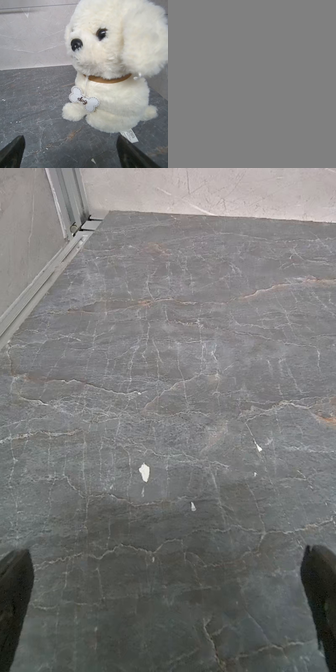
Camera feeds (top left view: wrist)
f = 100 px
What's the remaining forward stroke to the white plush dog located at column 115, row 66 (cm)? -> 6.1 cm more.
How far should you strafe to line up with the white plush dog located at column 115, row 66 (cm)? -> 5.4 cm to the right or so.
